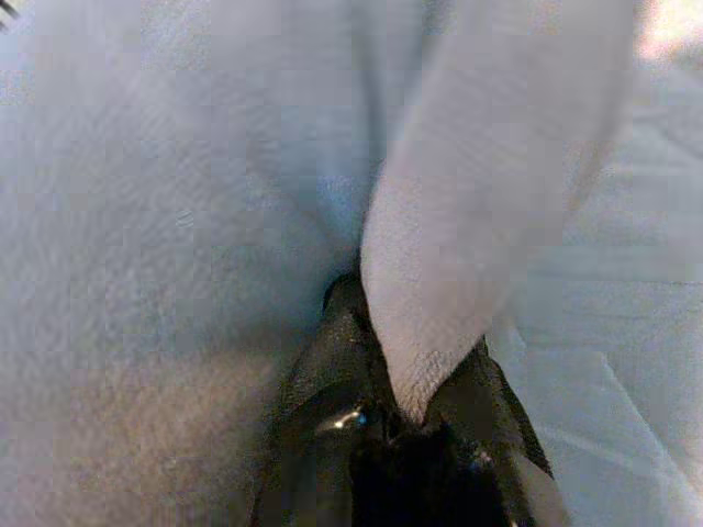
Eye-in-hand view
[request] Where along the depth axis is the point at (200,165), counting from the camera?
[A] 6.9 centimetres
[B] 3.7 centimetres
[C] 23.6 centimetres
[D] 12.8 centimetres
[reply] [A]
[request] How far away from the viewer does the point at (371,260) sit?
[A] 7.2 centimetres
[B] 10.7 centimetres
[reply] [A]
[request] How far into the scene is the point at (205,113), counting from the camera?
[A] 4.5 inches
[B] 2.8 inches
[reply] [B]
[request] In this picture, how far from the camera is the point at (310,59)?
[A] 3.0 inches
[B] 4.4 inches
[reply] [A]
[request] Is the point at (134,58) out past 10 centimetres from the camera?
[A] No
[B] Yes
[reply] [A]
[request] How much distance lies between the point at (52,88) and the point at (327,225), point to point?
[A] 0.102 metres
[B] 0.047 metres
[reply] [B]
